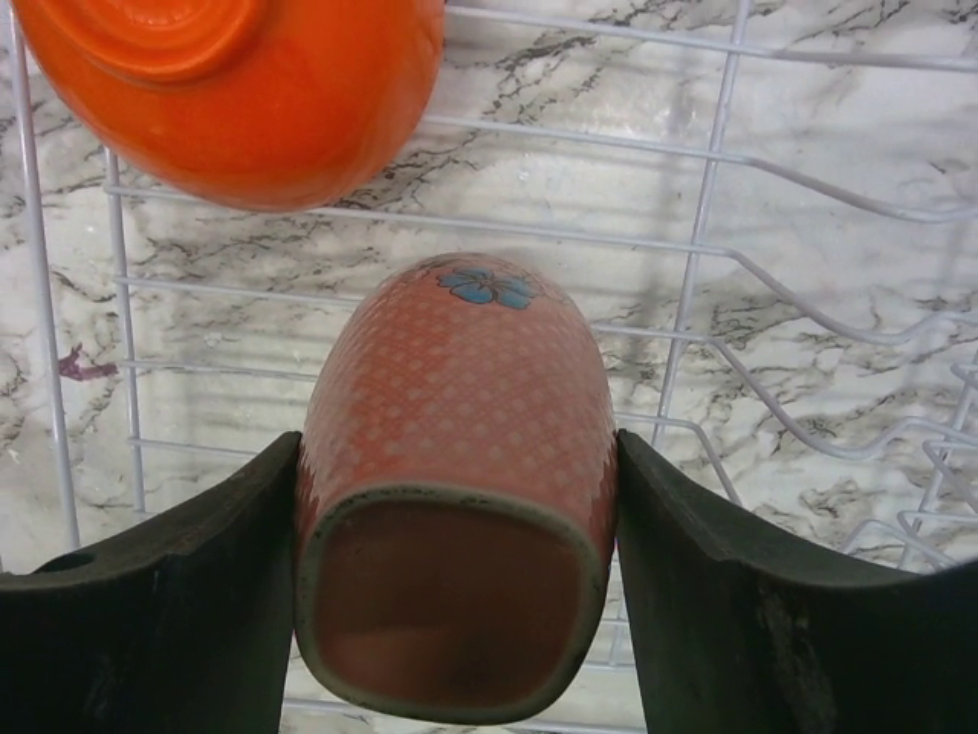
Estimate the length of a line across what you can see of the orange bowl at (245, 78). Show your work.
Real span: about 9.0 cm
Edge pixels: (68, 105), (427, 105)
Span in pixels = 427 - 68 = 359 px
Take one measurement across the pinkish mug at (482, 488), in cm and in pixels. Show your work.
Real span: about 6.0 cm
Edge pixels: (297, 486), (614, 491)
Span in pixels = sqrt((614 - 297)^2 + (491 - 486)^2) = 317 px
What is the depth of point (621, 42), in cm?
20.2
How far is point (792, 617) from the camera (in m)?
0.062
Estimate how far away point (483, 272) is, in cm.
14.1
